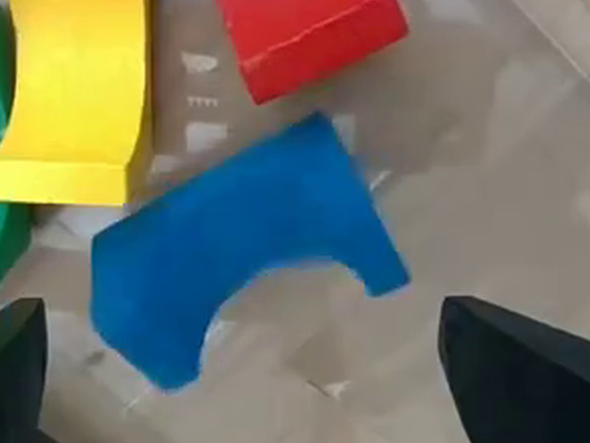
> Between the spot at pixel 349,407 and the spot at pixel 85,435, how far is it? Measure in millimeters.
81 millimetres.
> I'm trying to figure out if the spot at pixel 315,23 or the spot at pixel 504,141 is closer to the camera. Which?
The spot at pixel 315,23.
> How far does the spot at pixel 315,23 sit from the spot at pixel 363,232? Measure in millimeters.
45 millimetres.
